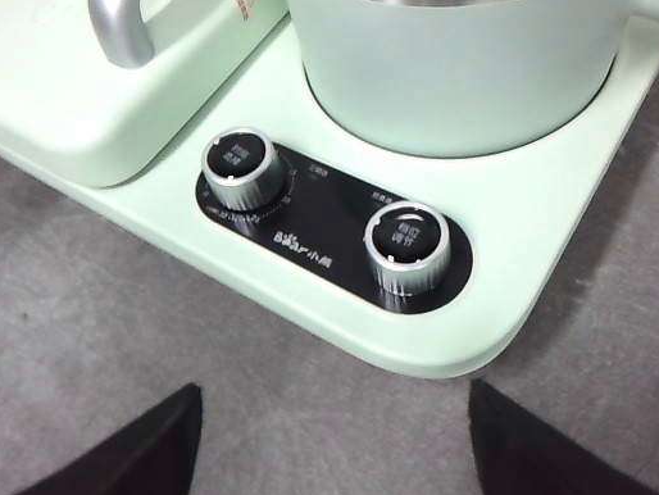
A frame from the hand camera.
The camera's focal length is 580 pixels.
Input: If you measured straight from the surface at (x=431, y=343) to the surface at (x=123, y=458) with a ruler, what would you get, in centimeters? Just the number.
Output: 14.8
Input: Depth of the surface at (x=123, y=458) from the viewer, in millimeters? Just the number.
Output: 89
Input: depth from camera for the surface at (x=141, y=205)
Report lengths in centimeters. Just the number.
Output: 27.4
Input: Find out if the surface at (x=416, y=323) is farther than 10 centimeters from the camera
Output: Yes
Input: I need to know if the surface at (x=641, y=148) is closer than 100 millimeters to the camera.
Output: No
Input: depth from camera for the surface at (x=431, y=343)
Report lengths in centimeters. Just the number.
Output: 21.9
